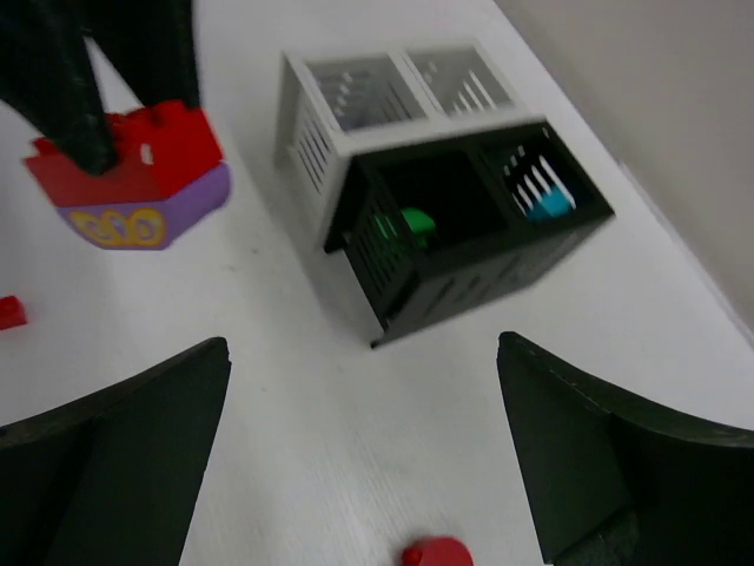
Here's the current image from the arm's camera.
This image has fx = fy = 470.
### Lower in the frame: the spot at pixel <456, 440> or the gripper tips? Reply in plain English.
In the frame, the spot at pixel <456, 440> appears lower than the gripper tips.

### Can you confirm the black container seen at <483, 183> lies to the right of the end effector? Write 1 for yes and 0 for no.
1

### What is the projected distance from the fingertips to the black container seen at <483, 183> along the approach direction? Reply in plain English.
The forward distance from the fingertips along the gripper's axis to the black container seen at <483, 183> is 19.7 centimeters.

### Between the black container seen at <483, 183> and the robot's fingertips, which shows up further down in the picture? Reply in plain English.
In the picture, the robot's fingertips appear further down.

